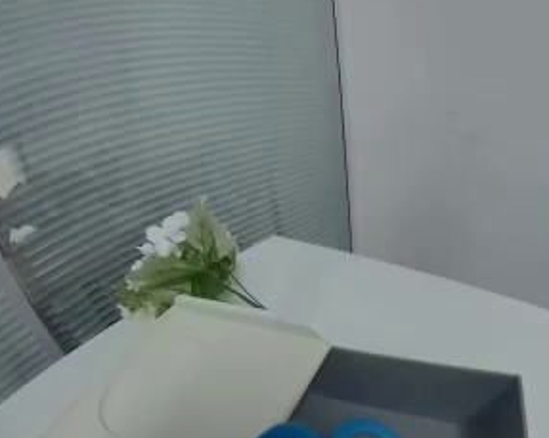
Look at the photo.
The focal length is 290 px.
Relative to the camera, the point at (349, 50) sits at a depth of 1073 millimetres.
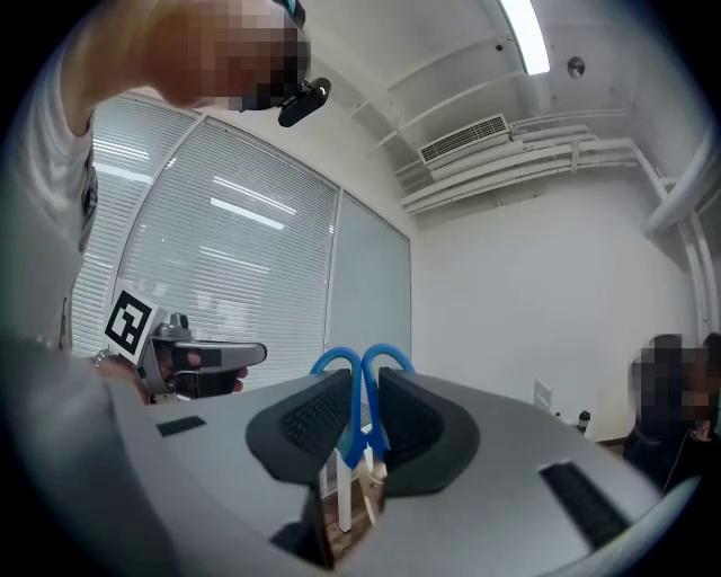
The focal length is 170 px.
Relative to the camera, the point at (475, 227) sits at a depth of 1639 millimetres.
